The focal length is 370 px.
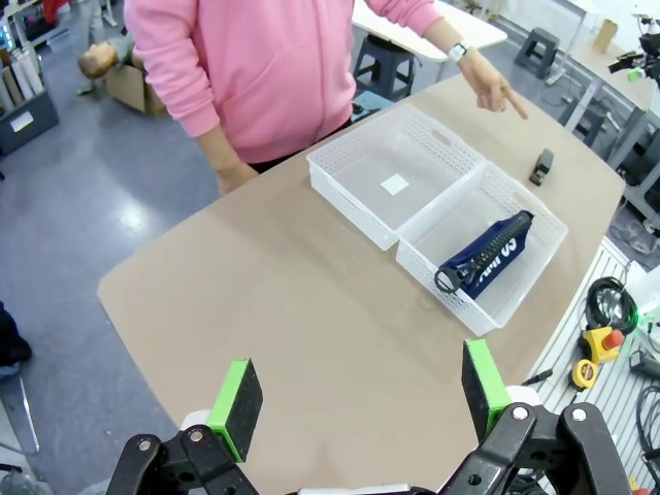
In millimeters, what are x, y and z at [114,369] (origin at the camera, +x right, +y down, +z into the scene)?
(-887, 474, 1306)

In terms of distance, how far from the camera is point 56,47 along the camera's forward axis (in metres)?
2.700

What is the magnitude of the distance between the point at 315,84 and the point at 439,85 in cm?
43.5

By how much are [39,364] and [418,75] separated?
2936 mm

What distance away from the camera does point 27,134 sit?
1895 millimetres

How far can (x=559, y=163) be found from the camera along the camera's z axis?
83.6 cm

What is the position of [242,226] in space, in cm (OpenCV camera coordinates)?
(-15.4, -4.8, 63.8)

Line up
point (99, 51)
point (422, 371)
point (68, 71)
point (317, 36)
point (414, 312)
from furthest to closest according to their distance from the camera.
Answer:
1. point (68, 71)
2. point (99, 51)
3. point (317, 36)
4. point (414, 312)
5. point (422, 371)

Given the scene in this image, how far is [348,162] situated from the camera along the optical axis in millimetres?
728

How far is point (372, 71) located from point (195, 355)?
2.143 m

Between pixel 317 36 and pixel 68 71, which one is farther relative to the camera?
pixel 68 71

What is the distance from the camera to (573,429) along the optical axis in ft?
0.243

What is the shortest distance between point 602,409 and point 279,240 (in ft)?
2.595

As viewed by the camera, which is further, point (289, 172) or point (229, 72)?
point (289, 172)

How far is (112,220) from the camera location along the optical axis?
1.683 meters

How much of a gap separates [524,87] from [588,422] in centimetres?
343.0

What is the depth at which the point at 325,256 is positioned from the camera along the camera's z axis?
0.623 m

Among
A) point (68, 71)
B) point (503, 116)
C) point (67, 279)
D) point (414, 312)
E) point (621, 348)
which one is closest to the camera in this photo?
point (414, 312)

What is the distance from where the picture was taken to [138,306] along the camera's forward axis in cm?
54.1

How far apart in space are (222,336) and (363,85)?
2.162m

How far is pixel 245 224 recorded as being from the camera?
0.640m

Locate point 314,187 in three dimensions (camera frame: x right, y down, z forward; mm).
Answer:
(-33, -125, 692)

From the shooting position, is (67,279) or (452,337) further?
(67,279)
